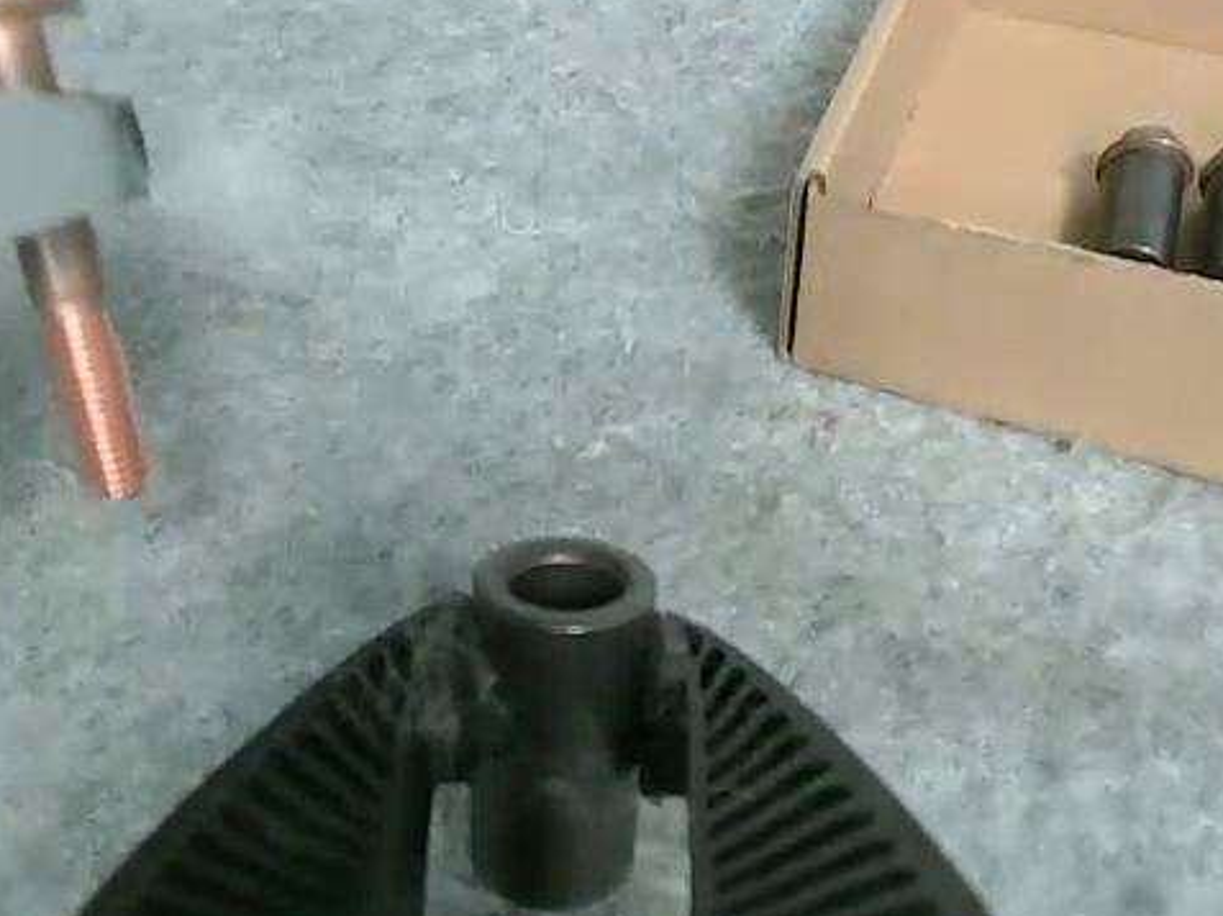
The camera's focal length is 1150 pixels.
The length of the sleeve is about 3.8 cm.
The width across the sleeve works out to 1.6 cm.
